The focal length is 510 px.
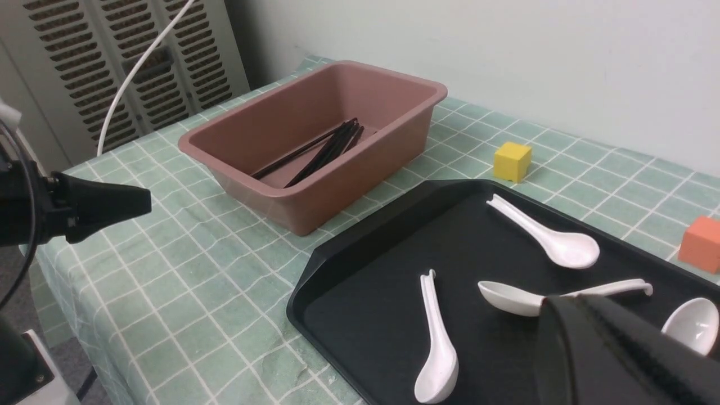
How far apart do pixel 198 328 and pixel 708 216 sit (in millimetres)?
530

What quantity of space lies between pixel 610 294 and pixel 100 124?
0.993 m

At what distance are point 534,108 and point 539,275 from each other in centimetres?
33.2

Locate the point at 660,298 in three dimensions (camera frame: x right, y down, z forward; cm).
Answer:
(26.2, 8.1, 44.6)

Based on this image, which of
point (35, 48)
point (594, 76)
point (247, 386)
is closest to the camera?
point (247, 386)

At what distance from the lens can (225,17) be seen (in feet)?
3.799

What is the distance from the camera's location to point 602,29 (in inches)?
24.20

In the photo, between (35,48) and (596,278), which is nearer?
(596,278)

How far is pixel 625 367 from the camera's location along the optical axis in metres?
0.083

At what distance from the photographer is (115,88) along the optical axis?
1.039 m

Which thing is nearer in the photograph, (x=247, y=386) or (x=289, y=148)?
(x=247, y=386)

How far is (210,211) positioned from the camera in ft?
2.157

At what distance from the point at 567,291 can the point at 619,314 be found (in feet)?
1.279

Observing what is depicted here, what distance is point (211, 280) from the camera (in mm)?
553

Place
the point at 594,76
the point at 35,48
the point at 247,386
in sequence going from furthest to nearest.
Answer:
1. the point at 35,48
2. the point at 594,76
3. the point at 247,386

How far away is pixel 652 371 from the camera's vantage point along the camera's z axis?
83 millimetres

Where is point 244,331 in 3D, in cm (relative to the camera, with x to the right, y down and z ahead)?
(-11.1, 12.1, 49.0)

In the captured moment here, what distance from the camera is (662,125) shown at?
2.028 ft

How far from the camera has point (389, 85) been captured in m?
0.706

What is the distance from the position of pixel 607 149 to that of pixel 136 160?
0.680m

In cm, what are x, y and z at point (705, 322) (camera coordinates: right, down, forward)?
(27.6, 9.3, 40.9)

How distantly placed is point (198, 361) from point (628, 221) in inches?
17.90

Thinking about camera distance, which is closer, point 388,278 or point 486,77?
point 388,278
